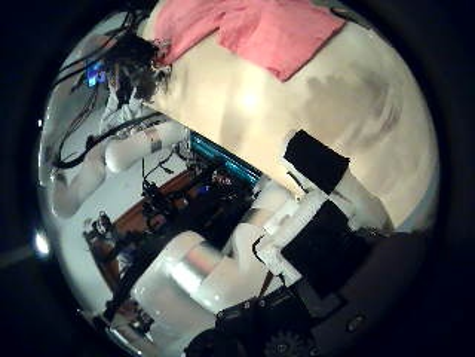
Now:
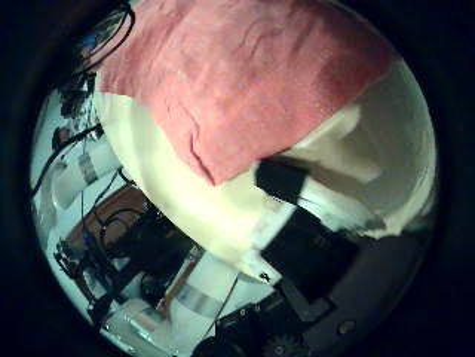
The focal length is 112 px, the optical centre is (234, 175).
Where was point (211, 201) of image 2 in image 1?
[277, 107]
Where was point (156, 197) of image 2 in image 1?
[231, 133]
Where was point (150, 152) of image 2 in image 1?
[237, 95]
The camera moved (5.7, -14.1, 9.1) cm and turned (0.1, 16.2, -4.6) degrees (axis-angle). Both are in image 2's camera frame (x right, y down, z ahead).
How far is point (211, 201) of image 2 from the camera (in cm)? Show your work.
Match in image 1: (277, 107)
Lens distortion: too large to triangulate
Depth by eye ≈ 9.9 cm
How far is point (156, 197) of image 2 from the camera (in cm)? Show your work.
Match in image 1: (231, 133)
Lens distortion: too large to triangulate
Depth by eye ≈ 16.1 cm
